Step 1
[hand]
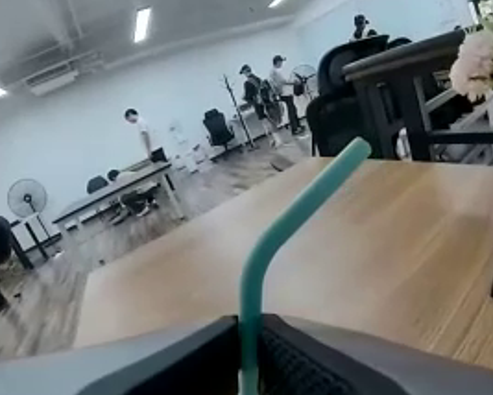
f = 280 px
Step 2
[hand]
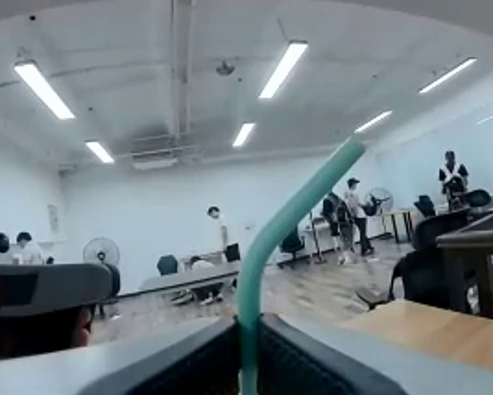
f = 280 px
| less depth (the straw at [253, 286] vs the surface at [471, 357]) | straw at [253, 286] |
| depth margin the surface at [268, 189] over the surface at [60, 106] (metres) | 3.2 |
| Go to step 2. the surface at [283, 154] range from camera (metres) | 6.0 |
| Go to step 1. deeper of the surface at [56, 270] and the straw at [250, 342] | surface at [56, 270] |
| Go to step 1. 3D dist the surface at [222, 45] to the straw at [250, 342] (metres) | 6.2 |
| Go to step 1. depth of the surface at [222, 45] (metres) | 5.4 |
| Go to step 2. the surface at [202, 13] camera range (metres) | 2.7 |
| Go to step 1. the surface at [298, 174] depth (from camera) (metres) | 0.9 |
